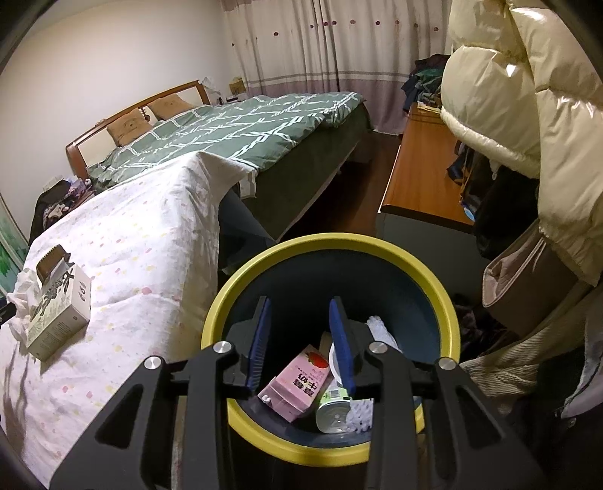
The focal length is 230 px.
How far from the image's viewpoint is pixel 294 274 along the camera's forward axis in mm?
272

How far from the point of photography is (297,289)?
11.02 inches

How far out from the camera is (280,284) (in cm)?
26.9

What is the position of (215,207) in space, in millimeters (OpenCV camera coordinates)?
(-150, -71, 392)

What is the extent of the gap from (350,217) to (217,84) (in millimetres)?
2827

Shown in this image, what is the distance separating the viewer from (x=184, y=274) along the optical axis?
0.680 feet

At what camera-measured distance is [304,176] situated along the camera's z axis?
1043mm

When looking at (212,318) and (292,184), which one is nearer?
(212,318)

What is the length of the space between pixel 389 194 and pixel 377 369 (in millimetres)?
526

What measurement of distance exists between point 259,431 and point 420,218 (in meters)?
0.495

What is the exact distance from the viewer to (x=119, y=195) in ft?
1.086

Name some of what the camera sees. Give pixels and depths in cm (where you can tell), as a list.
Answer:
- yellow-rimmed dark bin (339, 241): 25.7 cm
- hanging cream puffer jacket (528, 94)
- pink milk carton (298, 381): 22.3 cm
- green quilt (241, 128)
- wooden desk (422, 177): 56.8 cm
- small bottle (334, 411): 21.3 cm

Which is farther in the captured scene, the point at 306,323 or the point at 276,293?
the point at 306,323

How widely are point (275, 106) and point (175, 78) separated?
173.5 centimetres

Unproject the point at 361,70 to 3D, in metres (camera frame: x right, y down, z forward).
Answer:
(0.716, -2.011, 2.004)

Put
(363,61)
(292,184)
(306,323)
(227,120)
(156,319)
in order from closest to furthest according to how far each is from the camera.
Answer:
(156,319) < (306,323) < (292,184) < (227,120) < (363,61)

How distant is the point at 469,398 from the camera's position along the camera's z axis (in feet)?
0.152

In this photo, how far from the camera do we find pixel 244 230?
0.494m
